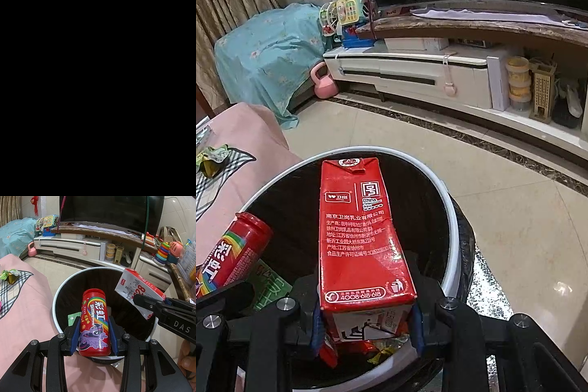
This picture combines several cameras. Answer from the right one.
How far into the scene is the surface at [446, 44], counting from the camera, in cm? 89.9 cm
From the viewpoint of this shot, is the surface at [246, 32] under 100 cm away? No
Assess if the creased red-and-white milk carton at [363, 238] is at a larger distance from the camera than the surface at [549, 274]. No
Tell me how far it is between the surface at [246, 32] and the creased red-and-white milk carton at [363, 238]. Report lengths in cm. 225.1 cm
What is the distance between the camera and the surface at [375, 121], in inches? 49.5 in
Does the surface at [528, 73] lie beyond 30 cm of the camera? Yes
